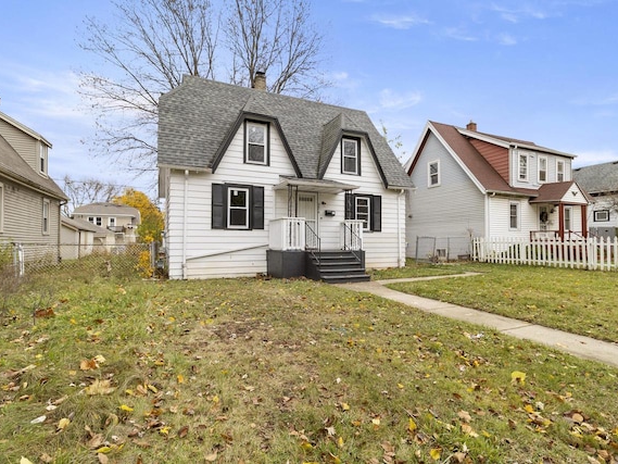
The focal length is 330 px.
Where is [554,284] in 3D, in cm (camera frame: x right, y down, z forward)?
(682, 145, 929)

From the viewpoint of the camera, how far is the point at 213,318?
17.9 ft

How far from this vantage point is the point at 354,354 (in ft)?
13.1

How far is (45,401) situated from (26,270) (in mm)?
11514

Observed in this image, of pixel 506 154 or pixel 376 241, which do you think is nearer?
pixel 376 241

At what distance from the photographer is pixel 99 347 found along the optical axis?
395cm

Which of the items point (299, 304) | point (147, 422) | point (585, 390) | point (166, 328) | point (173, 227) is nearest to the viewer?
point (147, 422)

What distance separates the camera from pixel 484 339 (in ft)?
15.3

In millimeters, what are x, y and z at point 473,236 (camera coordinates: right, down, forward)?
(8965, 239, 18263)

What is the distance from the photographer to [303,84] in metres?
22.6

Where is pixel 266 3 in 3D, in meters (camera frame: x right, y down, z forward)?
(-2.66, -14.32, 20.91)

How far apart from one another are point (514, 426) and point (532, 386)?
928 mm

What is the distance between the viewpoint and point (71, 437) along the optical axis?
7.61ft

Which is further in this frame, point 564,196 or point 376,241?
point 564,196

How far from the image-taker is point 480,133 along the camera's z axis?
21.4 metres

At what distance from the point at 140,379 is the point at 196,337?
1.34 m

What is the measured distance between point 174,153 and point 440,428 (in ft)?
35.5

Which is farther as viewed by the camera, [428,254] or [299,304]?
[428,254]

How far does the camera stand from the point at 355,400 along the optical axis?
2.98 metres

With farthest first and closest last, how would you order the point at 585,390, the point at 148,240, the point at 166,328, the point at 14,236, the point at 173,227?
the point at 148,240, the point at 14,236, the point at 173,227, the point at 166,328, the point at 585,390

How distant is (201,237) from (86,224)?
31338 millimetres

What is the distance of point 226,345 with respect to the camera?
4280 mm

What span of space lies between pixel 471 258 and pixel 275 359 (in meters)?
16.4
